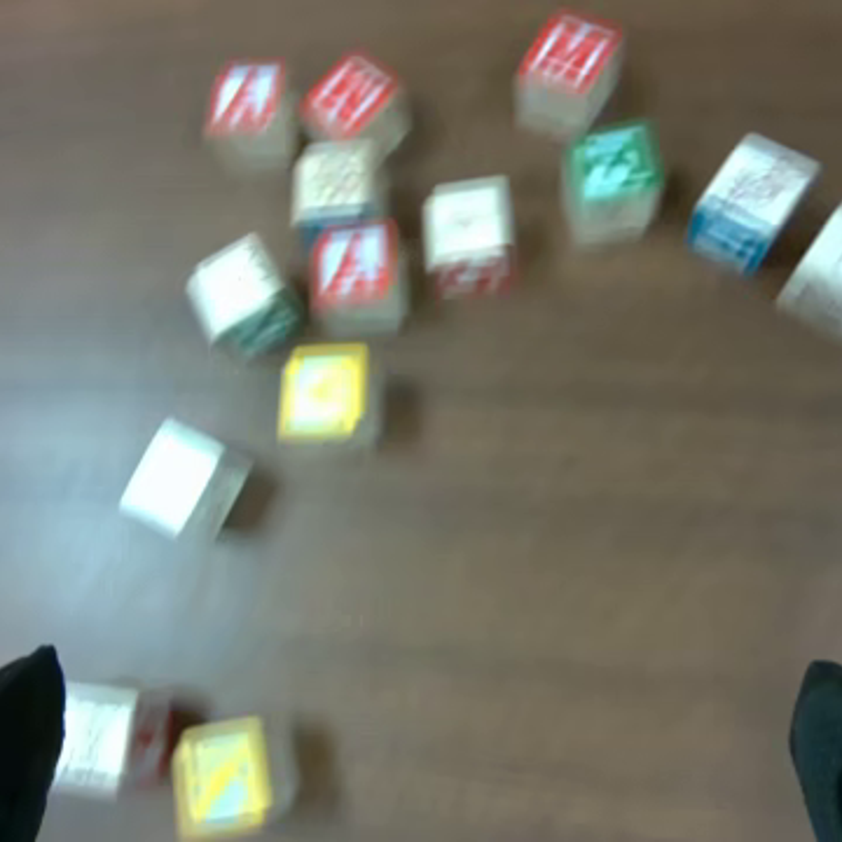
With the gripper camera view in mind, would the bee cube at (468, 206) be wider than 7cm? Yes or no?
No.
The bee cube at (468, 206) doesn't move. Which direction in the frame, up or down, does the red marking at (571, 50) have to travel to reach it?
Down.
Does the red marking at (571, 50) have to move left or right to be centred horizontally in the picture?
Left.
